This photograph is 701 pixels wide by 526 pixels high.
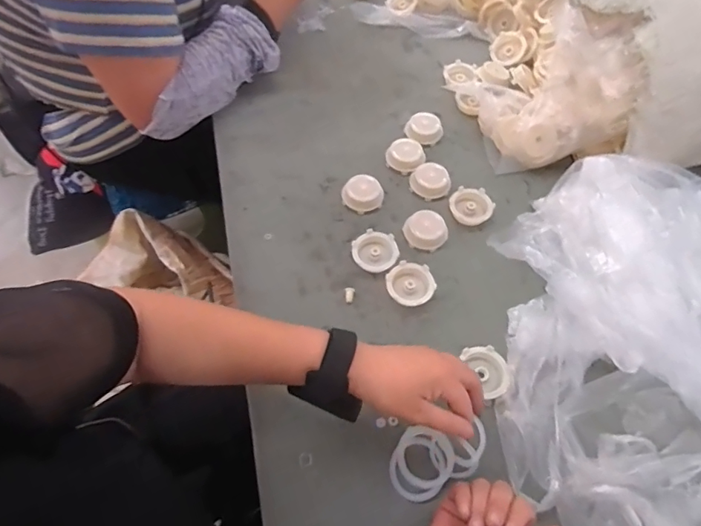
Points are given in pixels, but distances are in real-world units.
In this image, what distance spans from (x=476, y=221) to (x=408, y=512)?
0.350 meters

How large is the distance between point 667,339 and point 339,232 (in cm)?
36.2

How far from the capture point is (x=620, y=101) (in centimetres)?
57.3

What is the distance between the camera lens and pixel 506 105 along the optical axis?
27.27 inches

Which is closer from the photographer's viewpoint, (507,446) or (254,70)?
(507,446)

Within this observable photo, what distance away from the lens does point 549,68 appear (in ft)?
2.287

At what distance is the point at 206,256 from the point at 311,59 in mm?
408

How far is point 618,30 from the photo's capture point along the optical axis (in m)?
0.651

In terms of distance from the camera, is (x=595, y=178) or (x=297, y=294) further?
(x=297, y=294)

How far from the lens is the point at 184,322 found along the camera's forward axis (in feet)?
1.255

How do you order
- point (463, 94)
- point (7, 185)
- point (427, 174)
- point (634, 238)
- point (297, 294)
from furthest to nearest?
point (7, 185) → point (463, 94) → point (427, 174) → point (297, 294) → point (634, 238)

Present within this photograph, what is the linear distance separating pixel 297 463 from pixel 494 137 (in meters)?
0.496

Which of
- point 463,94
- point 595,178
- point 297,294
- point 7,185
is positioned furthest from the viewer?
point 7,185

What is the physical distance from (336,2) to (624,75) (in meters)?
0.524

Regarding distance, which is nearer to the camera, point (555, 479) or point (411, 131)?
point (555, 479)

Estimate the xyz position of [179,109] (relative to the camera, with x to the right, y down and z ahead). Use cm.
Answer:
(-24.2, -21.7, 66.6)

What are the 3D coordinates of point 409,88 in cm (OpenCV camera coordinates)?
(9.3, -27.5, 74.0)

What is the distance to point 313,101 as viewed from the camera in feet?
2.393

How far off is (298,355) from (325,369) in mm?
26

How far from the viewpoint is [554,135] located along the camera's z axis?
24.16 inches

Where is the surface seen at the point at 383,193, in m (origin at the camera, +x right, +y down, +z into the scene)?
(0.043, -0.091, 0.617)

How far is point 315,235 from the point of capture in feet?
1.960

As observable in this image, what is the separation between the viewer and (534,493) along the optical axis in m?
0.428
